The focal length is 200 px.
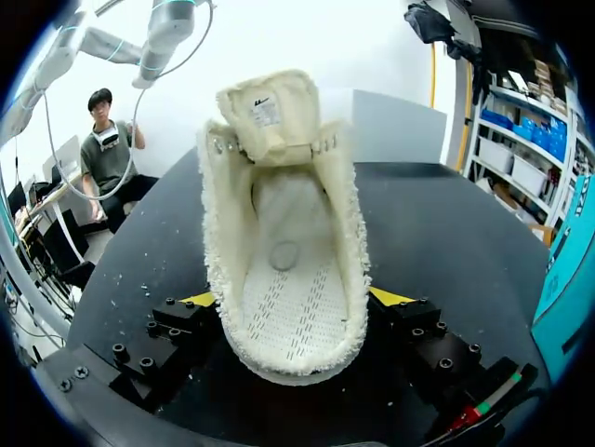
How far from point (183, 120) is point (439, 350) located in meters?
1.732

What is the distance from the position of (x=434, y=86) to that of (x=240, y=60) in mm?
1435

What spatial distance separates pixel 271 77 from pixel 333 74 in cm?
157.9

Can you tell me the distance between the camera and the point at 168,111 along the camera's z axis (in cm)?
113.8

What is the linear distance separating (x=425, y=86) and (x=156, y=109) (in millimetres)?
2565

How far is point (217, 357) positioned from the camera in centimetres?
8.6

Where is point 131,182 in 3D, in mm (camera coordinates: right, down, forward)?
(-1229, -277, 1049)

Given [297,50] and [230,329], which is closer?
[230,329]

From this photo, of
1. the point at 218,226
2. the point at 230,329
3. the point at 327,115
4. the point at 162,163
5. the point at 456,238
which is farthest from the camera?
the point at 162,163

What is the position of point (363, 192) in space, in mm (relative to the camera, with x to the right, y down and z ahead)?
(87, -37, 250)

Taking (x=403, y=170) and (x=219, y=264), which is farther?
(x=403, y=170)

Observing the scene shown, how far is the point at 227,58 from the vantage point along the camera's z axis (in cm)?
102.6

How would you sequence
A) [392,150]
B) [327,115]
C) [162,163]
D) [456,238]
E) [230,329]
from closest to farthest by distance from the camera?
[230,329] → [456,238] → [392,150] → [327,115] → [162,163]

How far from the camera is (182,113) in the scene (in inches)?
46.68

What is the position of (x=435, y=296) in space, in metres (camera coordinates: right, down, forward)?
(0.104, 0.057, 0.113)

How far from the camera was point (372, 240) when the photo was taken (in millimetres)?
169

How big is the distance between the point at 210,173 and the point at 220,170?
0.013 meters

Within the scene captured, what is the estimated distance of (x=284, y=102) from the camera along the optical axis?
0.137 meters

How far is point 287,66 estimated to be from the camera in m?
1.165

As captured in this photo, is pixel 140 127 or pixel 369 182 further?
pixel 140 127

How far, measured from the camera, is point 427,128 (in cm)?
34.0

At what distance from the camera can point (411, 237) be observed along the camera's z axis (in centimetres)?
17.0
